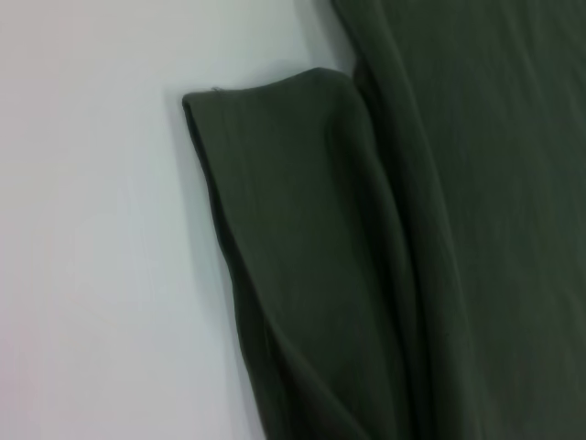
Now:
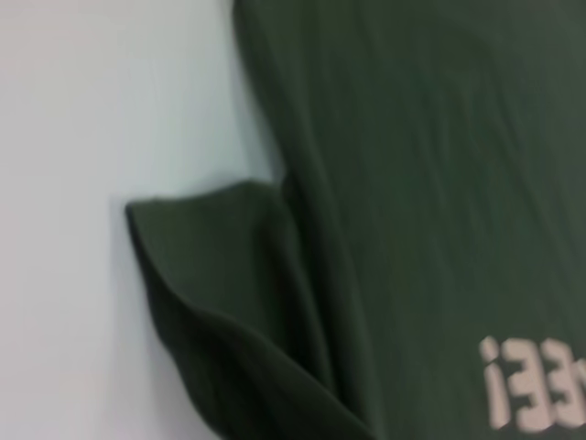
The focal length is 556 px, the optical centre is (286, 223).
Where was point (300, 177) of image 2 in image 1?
[373, 63]
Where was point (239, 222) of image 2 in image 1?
[306, 115]
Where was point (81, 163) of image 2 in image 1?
[132, 53]
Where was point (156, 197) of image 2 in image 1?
[214, 89]
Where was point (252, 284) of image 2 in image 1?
[324, 183]
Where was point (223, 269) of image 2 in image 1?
[292, 166]
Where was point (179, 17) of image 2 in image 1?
out of view
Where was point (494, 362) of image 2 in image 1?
out of view
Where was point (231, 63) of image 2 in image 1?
out of view
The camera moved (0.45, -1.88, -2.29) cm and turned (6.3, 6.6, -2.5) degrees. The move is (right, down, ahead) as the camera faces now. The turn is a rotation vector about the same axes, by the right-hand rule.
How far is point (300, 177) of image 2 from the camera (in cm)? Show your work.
Match in image 1: (373, 63)
Lens distortion: small
Corrected for the turn = (373, 63) rotated by (-6.3, -6.6, 2.5) degrees = (312, 131)
Disparity in y = 131 - 177 = -46 px
Pixels from centre = 131 - 223 = -92 px
Depth = (focal length × move down - pixels from centre × move ahead) / disparity = (556 × (-1.88) - (-92) × (-2.29)) / (-46) = (-1045.28 - 210.68) / (-46) = -1255.96 / (-46) = 27.3 cm
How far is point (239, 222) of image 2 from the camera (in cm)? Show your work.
Match in image 1: (306, 115)
Lens distortion: small
Corrected for the turn = (306, 115) rotated by (-6.3, -6.6, 2.5) degrees = (245, 177)
Disparity in y = 177 - 222 = -45 px
Pixels from centre = 177 - 223 = -46 px
Depth = (focal length × move down - pixels from centre × move ahead) / disparity = (556 × (-1.88) - (-46) × (-2.29)) / (-45) = (-1045.28 - 105.34) / (-45) = -1150.62 / (-45) = 25.6 cm
